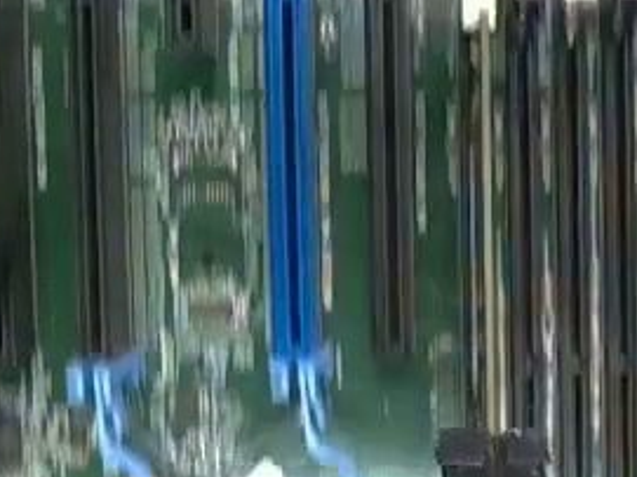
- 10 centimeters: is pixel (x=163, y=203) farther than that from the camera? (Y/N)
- Y
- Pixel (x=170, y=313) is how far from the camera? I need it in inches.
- About 8.2 inches from the camera.
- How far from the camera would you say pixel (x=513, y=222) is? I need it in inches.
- Around 7.7 inches.
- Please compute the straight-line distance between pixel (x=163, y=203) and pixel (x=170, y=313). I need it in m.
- That's roughly 0.024 meters.
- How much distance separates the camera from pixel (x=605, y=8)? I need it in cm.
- Pixel (x=605, y=8) sits about 18.1 centimeters away.
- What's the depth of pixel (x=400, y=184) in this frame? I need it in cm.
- Roughly 19.8 centimeters.
